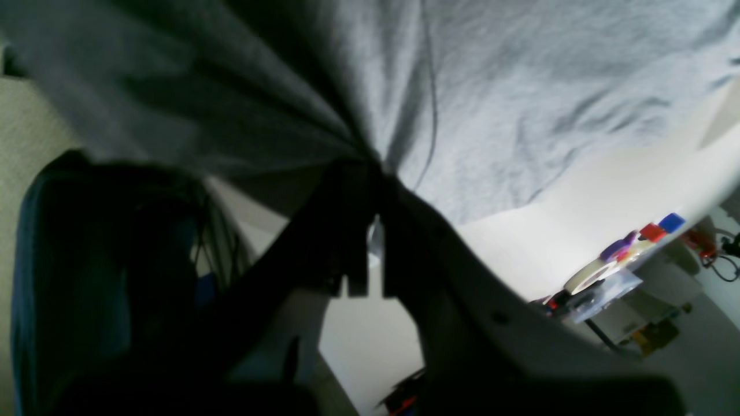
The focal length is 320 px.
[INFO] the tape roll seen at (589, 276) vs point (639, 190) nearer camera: point (639, 190)
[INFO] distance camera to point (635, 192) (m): 0.451
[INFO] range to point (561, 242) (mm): 448
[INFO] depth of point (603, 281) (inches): 30.7
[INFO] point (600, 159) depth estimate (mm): 293
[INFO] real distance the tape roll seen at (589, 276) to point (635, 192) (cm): 27.5
